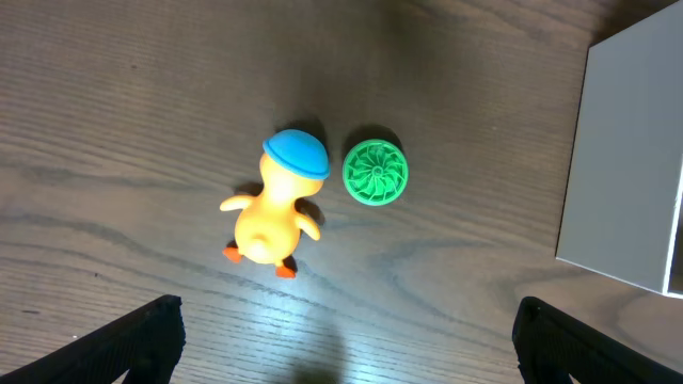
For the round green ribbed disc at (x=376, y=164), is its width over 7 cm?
No

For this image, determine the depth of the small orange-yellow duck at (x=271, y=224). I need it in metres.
About 0.254 m

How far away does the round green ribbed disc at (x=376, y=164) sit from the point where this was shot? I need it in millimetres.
About 269 mm

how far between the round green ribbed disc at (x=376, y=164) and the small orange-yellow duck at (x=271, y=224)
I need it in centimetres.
About 9.1 cm

